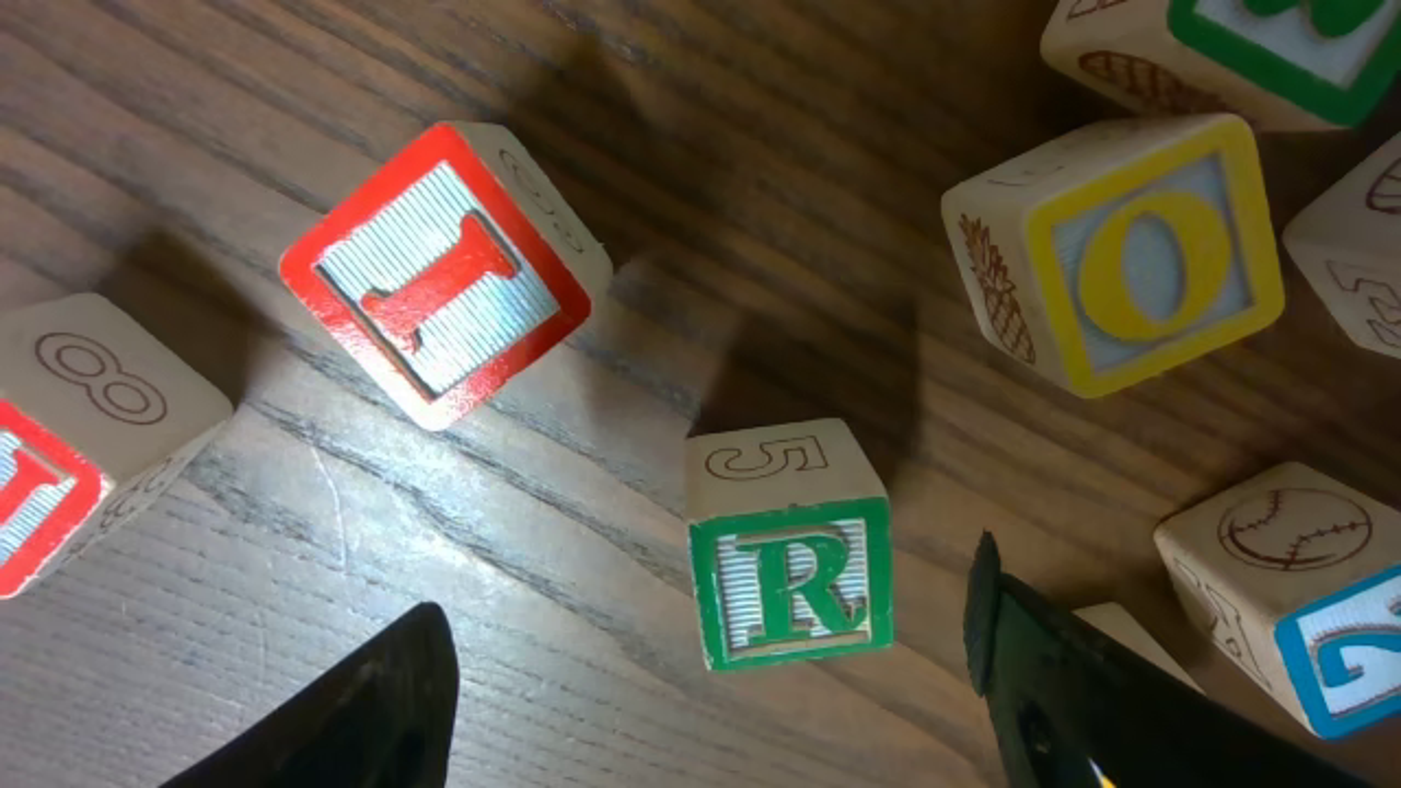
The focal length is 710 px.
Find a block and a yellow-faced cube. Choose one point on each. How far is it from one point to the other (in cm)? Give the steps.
Block: pixel (449, 272), depth ≈ 8.9 cm
Yellow-faced cube: pixel (1110, 233), depth ≈ 9.0 cm
Offset across the image ≈ 8.4 cm
Depth offset = 9.0 - 8.9 = 0.1 cm
Distance = √(offset across the image² + depth offset²) = √(8.4² + 0.1²) = 8.4 cm
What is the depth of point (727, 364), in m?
0.126
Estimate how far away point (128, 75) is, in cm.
10.6
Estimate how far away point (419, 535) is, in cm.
13.6
